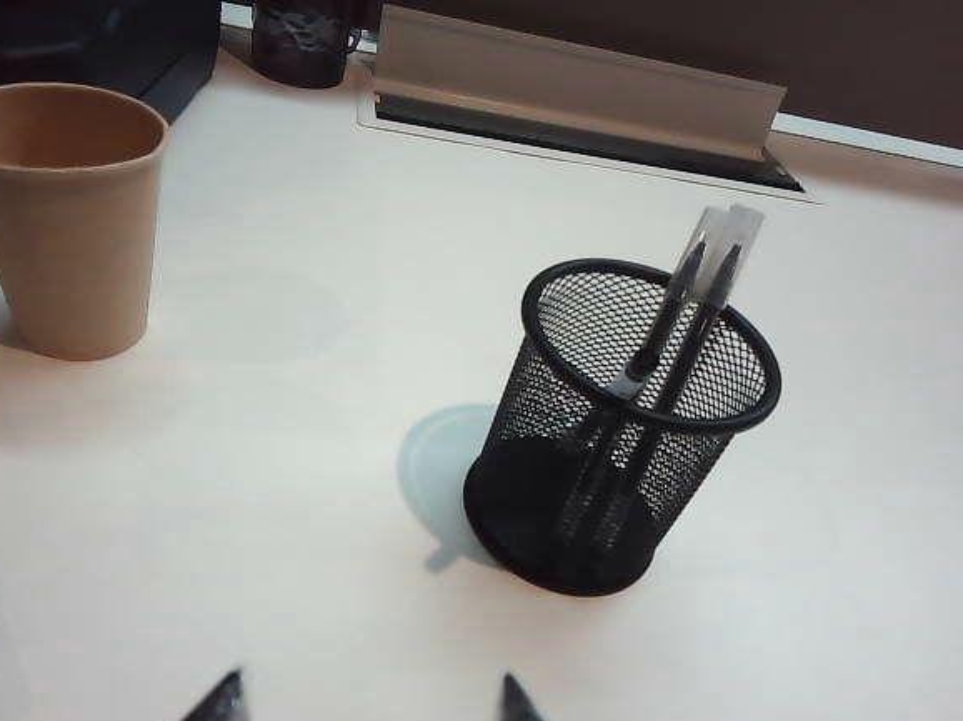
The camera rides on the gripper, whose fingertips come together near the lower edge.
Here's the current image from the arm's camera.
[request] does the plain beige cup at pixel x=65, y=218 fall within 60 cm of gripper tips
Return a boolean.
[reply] True
